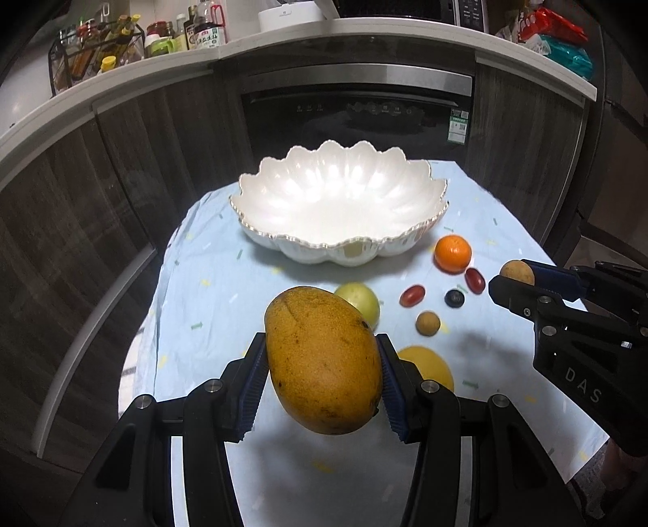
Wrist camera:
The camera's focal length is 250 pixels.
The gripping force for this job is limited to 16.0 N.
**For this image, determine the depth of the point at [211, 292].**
27.0 centimeters

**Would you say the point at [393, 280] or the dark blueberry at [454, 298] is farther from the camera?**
the point at [393, 280]

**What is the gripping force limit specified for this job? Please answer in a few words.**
16.0 N

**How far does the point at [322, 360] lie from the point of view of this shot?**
8.7 centimeters

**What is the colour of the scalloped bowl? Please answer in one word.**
White

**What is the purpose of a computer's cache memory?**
Cache memory stores frequently used data so that the processor can access it quickly.

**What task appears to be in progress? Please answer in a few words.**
Picking up fruit

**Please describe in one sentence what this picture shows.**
Black grippers hold fruit above a table covered with a pale blue cloth, on which a white scalloped bowl and several other small fruits rest in a kitchen.

